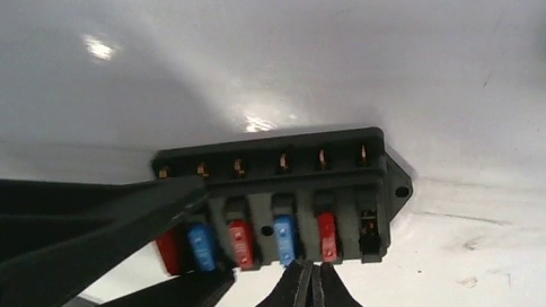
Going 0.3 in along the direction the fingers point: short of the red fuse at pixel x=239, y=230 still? yep
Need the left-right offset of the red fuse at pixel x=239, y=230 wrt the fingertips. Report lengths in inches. left by 0.9 in
